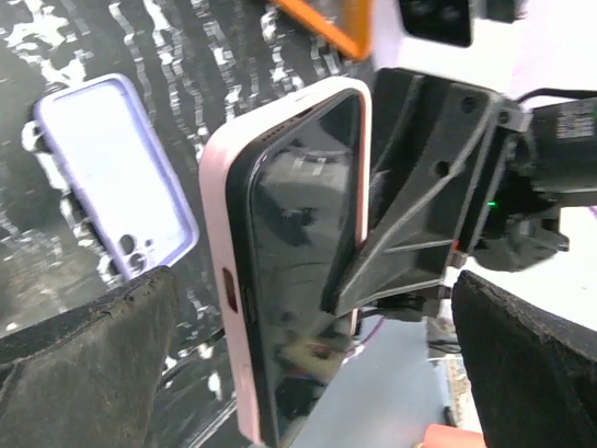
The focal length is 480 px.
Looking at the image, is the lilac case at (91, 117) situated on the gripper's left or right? left
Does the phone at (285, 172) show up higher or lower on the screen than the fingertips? higher
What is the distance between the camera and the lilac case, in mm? 340 millimeters
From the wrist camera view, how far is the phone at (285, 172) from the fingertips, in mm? 34 millimeters
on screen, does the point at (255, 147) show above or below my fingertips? above
